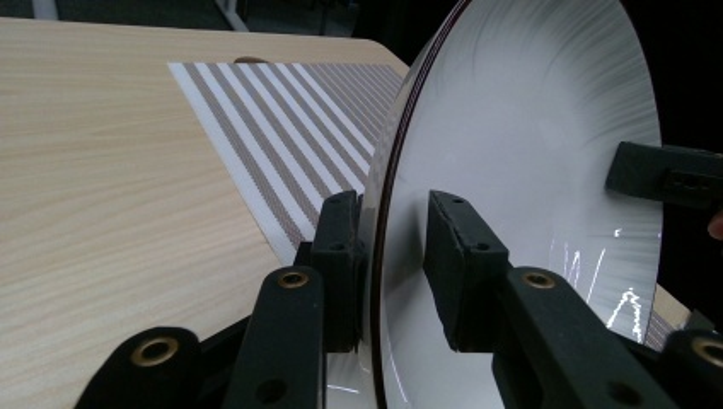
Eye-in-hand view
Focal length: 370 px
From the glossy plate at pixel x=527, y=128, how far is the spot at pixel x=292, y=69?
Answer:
34.5 centimetres
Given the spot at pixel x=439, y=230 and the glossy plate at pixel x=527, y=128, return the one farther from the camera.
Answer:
The glossy plate at pixel x=527, y=128
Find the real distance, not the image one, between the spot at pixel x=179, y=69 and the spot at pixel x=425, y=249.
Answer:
34.8 centimetres
